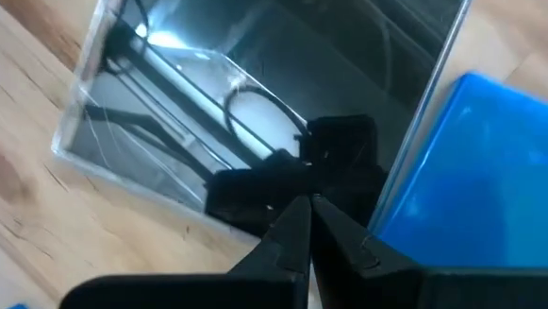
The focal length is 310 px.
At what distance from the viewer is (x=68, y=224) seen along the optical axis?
0.15 meters

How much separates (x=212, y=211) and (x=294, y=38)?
0.274 ft

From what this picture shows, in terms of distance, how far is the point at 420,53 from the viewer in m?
0.12

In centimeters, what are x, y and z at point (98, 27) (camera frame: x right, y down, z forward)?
(-8.5, -6.1, 14.8)

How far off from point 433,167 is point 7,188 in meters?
0.20

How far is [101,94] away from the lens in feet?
0.49

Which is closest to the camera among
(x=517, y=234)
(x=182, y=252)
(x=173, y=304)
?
(x=173, y=304)

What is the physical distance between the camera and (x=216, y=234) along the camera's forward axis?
139 millimetres

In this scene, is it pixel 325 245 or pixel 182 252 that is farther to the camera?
pixel 182 252

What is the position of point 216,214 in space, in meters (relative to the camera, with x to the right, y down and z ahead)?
(-0.026, 0.027, 0.138)

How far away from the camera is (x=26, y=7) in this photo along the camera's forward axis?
0.15m

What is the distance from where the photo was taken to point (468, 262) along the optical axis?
11.5cm

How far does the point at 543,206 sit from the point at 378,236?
0.06m

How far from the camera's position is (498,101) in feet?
0.37

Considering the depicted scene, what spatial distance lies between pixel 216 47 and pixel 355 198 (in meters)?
0.09

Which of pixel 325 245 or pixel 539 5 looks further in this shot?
pixel 539 5

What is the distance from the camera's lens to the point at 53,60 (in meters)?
0.15
